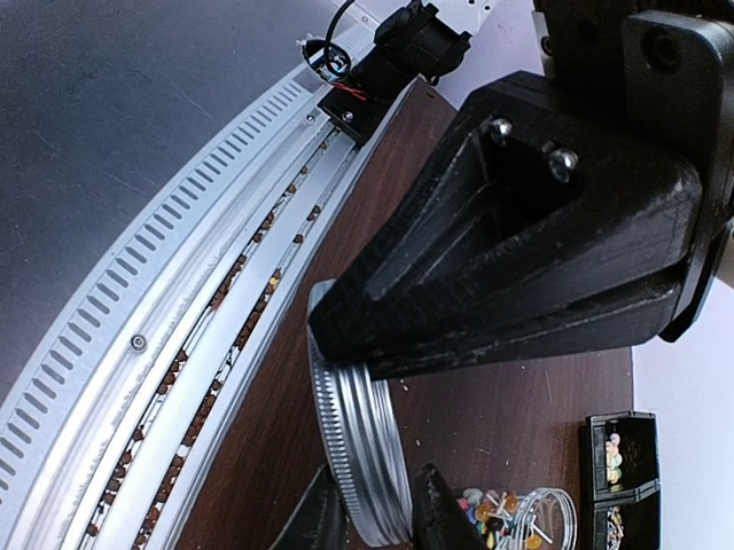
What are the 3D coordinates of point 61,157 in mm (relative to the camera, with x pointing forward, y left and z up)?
(216, 232, 86)

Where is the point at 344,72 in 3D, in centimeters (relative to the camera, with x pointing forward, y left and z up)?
(44.6, 3.5, 25.2)

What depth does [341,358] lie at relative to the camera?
0.254 ft

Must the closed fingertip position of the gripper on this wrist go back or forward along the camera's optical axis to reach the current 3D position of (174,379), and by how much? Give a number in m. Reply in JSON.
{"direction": "forward", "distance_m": 0.132}

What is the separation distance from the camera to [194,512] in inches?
7.69

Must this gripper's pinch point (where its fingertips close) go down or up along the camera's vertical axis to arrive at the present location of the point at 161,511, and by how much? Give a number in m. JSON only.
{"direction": "down", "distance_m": 0.093}

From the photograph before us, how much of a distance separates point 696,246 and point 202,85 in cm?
38.2

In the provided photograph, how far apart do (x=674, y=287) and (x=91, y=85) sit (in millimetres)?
391

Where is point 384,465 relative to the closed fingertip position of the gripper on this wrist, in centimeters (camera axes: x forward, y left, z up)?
(-1.6, -0.1, 1.3)

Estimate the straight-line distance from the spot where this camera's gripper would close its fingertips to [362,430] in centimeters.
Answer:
2.8

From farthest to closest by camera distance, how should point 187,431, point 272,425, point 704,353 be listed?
point 704,353
point 272,425
point 187,431

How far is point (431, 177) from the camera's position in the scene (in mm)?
88

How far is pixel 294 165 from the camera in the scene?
0.348 metres

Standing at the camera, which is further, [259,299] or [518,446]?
[518,446]

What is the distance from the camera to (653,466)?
459 millimetres

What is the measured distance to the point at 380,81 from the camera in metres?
0.421

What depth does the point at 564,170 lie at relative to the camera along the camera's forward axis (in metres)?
0.068

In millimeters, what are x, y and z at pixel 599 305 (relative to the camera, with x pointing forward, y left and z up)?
(69, -46, -7)

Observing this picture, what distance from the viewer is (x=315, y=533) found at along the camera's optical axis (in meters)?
0.062

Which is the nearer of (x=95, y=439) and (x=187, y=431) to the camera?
(x=95, y=439)

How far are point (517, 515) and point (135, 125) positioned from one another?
445 mm

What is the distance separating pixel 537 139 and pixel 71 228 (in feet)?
0.904

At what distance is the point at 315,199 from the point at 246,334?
0.144 m

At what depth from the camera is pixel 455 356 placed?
0.075 meters

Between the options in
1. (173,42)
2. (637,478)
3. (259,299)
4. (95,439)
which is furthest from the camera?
(637,478)

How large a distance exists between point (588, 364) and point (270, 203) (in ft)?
1.782

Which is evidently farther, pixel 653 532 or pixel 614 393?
pixel 614 393
